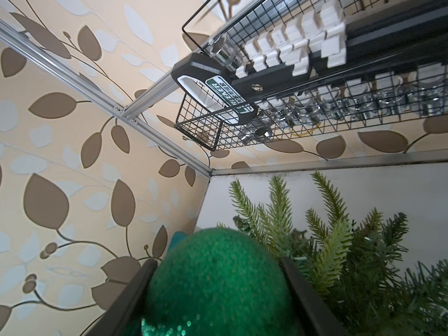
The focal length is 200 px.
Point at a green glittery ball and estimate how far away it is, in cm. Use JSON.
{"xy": [217, 293], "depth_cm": 6.9}
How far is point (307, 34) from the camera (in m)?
0.154
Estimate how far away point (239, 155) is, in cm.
72.3
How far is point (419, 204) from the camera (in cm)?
37.9
